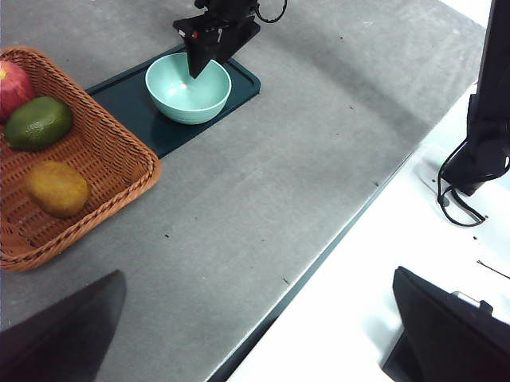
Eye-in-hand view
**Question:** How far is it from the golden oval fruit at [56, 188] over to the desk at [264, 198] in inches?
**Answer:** 9.9 in

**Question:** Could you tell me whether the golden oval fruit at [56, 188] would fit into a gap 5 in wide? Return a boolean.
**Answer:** true

